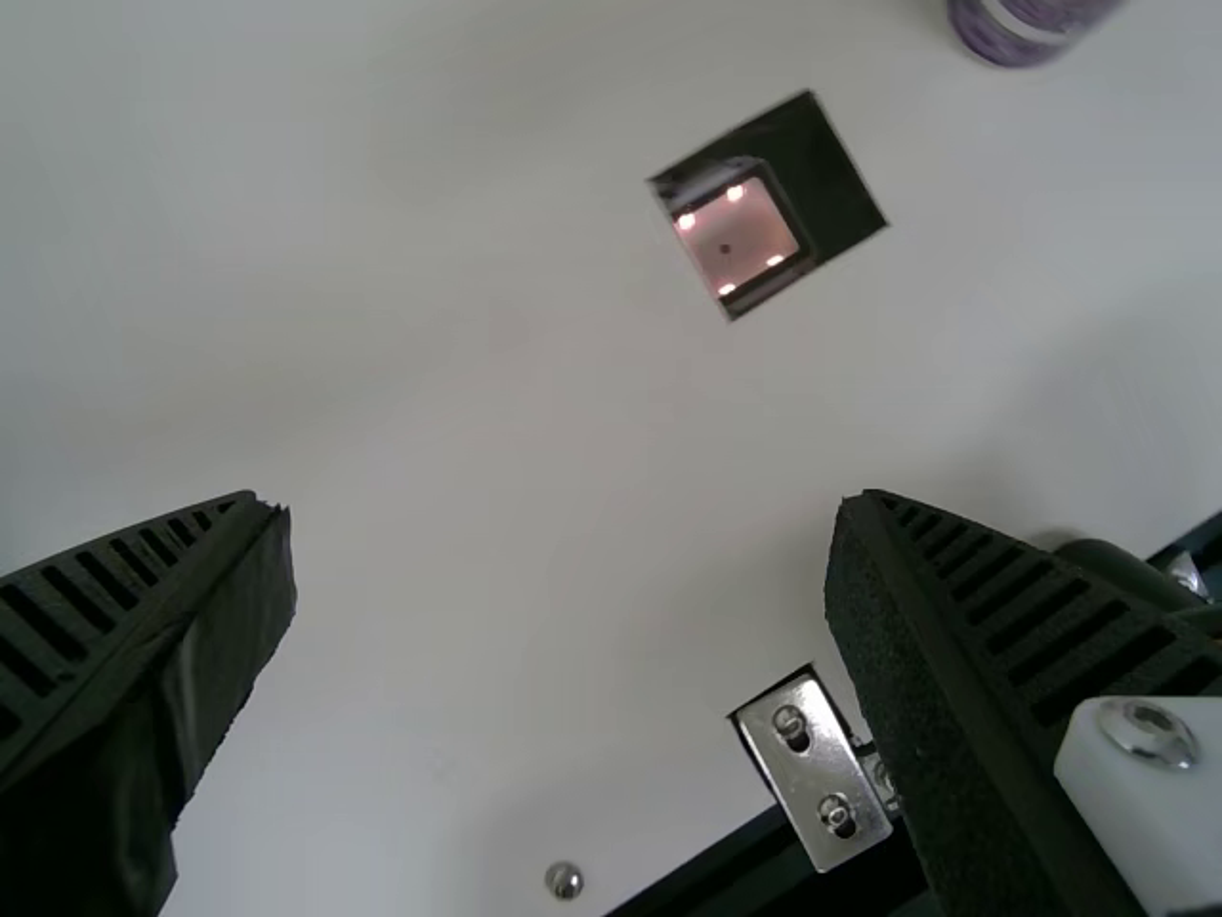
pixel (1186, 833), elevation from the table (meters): 0.223
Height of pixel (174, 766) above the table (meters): 0.194
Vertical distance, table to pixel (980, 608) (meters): 0.192
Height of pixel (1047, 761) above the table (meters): 0.212
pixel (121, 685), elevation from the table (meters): 0.201
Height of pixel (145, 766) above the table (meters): 0.199
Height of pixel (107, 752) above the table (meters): 0.205
